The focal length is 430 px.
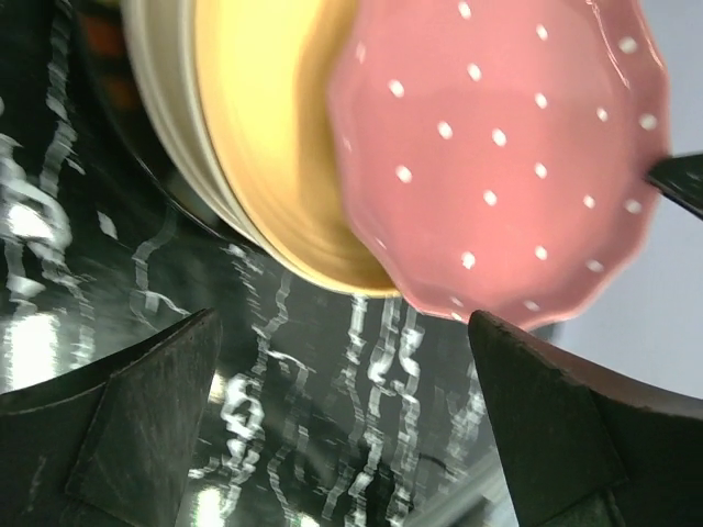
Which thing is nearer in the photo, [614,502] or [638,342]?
[614,502]

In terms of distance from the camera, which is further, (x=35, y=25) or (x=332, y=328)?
(x=332, y=328)

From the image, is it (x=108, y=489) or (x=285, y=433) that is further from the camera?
(x=285, y=433)

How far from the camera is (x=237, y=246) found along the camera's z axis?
23.9 centimetres

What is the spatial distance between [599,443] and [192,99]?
143 millimetres

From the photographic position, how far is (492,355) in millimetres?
125

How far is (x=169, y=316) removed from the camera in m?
0.218

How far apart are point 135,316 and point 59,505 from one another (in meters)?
0.151

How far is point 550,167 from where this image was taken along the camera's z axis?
0.222 meters

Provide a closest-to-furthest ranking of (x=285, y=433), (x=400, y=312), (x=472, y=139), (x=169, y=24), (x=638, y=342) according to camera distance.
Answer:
1. (x=169, y=24)
2. (x=472, y=139)
3. (x=285, y=433)
4. (x=400, y=312)
5. (x=638, y=342)

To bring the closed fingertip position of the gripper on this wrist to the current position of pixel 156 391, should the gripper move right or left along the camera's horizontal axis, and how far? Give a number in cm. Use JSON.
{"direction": "left", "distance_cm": 4.2}

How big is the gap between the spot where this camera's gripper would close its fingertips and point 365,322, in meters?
0.182

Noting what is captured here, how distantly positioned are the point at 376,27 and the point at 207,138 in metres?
0.089

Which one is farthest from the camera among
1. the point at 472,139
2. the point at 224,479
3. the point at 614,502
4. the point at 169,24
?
the point at 224,479

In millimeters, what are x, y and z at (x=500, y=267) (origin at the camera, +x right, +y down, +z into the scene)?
(78, 0, 226)

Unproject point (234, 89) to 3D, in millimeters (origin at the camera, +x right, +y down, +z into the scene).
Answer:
(-42, -64, 153)

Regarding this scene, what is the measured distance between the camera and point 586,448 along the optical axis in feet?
0.250

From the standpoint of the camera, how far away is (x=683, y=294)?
57.7 cm

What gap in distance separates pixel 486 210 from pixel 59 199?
0.194 meters

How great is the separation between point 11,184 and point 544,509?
20.6 cm

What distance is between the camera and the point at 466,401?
485 millimetres

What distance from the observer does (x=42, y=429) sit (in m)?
0.060

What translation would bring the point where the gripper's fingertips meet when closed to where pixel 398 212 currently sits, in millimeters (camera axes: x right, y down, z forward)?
(23, -45, 54)

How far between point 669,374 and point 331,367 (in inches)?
21.30

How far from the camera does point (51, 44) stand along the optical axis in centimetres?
16.4

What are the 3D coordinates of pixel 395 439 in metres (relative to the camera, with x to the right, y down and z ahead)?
(0.039, 0.159, 0.393)

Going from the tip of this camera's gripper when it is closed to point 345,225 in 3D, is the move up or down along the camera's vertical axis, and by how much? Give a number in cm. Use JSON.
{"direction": "up", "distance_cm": 3.9}
